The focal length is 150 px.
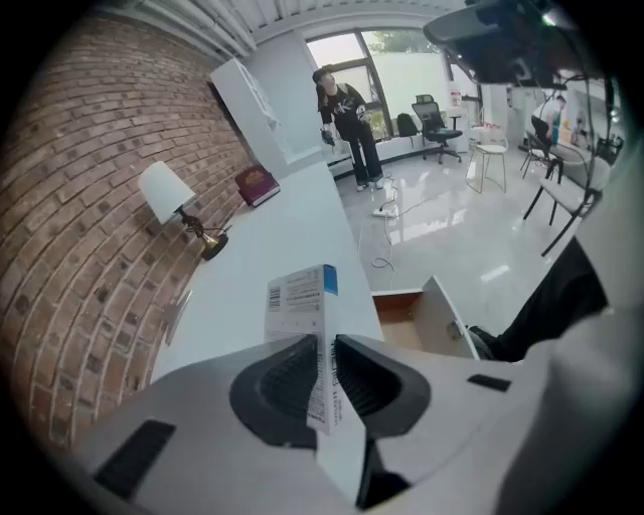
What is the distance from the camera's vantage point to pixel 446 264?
0.896 meters

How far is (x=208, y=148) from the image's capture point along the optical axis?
69.7 centimetres

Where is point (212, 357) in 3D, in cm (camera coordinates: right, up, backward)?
(-20.6, -18.4, -21.0)

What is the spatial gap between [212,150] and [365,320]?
4.095ft

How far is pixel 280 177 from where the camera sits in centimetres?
137.3

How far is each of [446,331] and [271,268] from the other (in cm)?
43.9

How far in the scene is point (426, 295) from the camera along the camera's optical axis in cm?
36.2

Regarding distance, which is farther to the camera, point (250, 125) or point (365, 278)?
point (250, 125)

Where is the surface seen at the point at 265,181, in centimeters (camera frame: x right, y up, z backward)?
(-29.4, 37.8, -67.0)

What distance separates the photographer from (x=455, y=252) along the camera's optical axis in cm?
91.3

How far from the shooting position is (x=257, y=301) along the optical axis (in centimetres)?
26.7

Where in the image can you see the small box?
[301,297]

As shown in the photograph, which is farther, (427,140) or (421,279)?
(427,140)

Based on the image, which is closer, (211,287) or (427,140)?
(211,287)

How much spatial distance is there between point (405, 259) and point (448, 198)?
38.86 inches

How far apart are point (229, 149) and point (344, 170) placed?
81.79 inches

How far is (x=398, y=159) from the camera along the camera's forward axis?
235.0 cm

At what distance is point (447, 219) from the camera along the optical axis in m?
1.130
